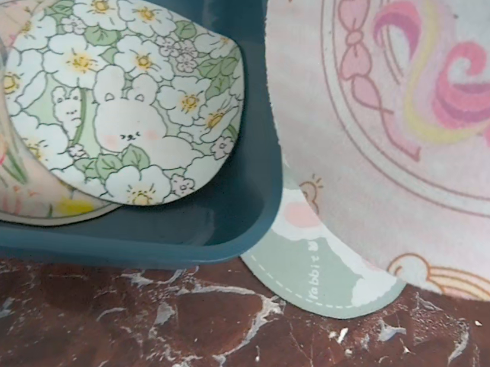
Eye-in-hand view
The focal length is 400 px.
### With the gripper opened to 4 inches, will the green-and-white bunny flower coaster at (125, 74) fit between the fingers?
no

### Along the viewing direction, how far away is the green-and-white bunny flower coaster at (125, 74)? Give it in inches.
Its depth is about 11.6 inches.

